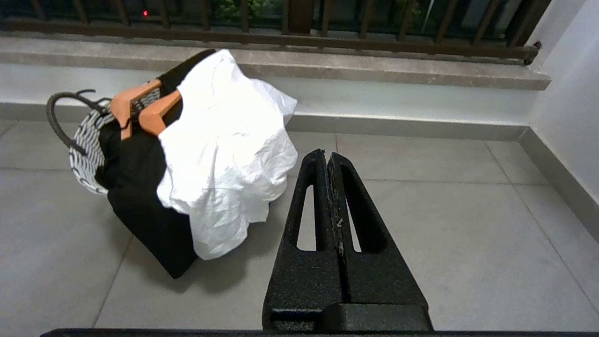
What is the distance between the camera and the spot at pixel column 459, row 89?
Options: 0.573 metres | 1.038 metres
1.038 metres
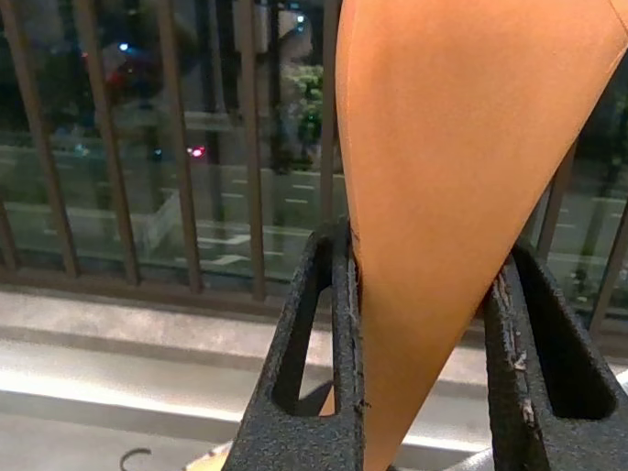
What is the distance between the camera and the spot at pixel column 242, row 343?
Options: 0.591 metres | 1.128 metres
1.128 metres
